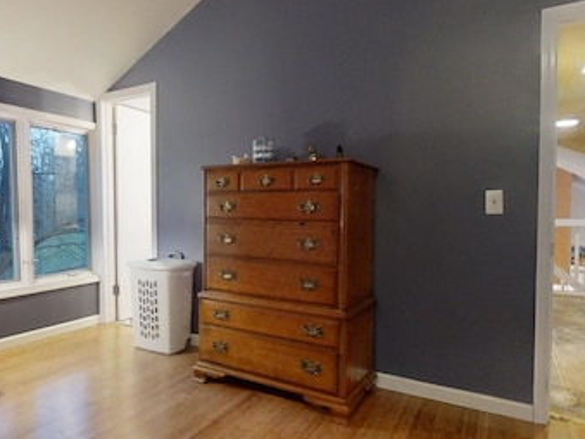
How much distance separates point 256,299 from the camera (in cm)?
236

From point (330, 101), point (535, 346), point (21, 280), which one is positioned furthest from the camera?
point (21, 280)

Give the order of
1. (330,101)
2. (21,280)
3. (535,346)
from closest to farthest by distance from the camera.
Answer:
(535,346) < (330,101) < (21,280)

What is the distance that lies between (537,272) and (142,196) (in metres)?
3.21

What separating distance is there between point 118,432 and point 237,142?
187 cm

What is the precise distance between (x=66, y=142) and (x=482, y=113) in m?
3.06

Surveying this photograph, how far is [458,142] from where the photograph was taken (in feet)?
7.50

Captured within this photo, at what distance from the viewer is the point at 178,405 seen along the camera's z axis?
2.22 metres

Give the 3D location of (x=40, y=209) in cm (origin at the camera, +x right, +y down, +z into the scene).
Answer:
(-199, -7, 329)

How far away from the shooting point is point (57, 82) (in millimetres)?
3159

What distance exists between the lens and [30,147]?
3117 mm

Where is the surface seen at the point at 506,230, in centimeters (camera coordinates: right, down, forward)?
(104, 6, 219)

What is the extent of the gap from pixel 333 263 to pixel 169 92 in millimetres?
1957

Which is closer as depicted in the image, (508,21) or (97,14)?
(508,21)

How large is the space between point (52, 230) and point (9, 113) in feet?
3.09

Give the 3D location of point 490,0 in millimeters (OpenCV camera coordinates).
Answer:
(963, -1069, 2204)

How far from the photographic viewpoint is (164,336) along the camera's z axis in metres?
2.98

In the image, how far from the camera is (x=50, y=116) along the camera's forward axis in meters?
3.22

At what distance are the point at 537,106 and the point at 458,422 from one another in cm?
154

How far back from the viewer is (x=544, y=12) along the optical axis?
2095 millimetres

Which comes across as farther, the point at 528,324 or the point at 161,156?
the point at 161,156

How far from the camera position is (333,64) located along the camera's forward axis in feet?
8.54

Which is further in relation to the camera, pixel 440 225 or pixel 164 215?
pixel 164 215
